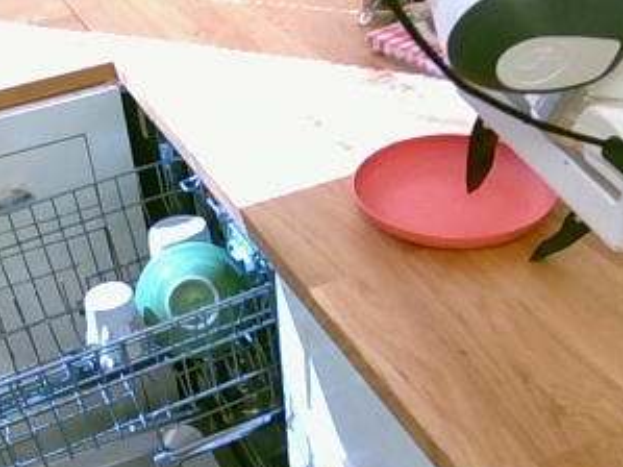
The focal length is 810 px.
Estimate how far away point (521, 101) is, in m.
0.62
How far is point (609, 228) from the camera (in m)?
0.60
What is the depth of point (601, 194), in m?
0.59
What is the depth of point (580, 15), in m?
0.44
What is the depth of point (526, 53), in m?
0.46
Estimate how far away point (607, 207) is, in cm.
59.3
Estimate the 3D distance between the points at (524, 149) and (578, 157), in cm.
5.1
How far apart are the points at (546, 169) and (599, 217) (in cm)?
5.5
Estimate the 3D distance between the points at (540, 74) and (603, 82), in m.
0.07
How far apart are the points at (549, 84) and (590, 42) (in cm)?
3.6
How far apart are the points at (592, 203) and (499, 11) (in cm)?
22.0
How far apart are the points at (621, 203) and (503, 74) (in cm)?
17.4
